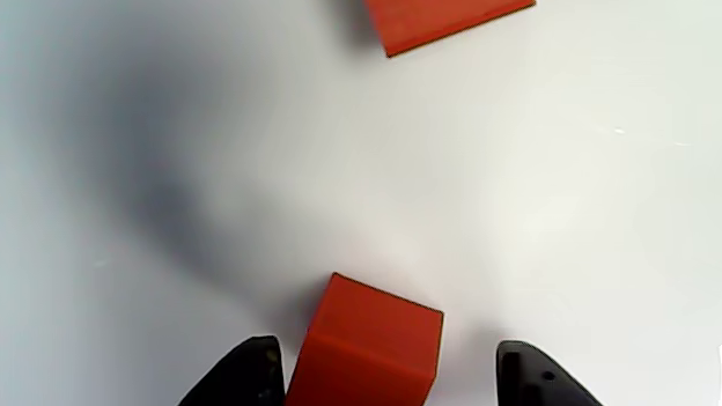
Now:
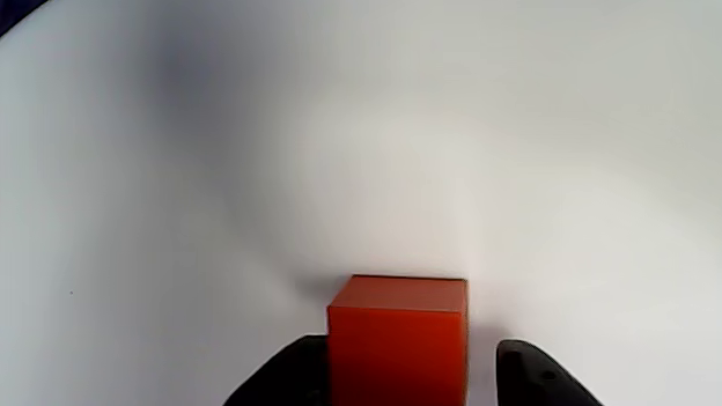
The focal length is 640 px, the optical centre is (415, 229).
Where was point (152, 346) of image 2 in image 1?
[204, 90]
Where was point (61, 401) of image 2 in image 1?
[116, 242]
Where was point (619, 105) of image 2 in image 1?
out of view
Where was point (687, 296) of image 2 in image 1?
out of view
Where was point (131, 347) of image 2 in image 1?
[180, 108]
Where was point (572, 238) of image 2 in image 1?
out of view
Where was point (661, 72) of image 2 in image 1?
out of view
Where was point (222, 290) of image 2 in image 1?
out of view
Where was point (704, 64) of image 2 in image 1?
out of view
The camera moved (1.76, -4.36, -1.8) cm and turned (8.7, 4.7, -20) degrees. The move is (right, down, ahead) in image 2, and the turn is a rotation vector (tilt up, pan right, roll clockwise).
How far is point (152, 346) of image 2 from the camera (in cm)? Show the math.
In image 1: (204, 90)
Lens distortion: too large to triangulate
Depth by eye ≈ 11.6 cm
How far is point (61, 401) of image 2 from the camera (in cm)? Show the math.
In image 1: (116, 242)
Lens distortion: too large to triangulate
Depth by eye ≈ 12.3 cm
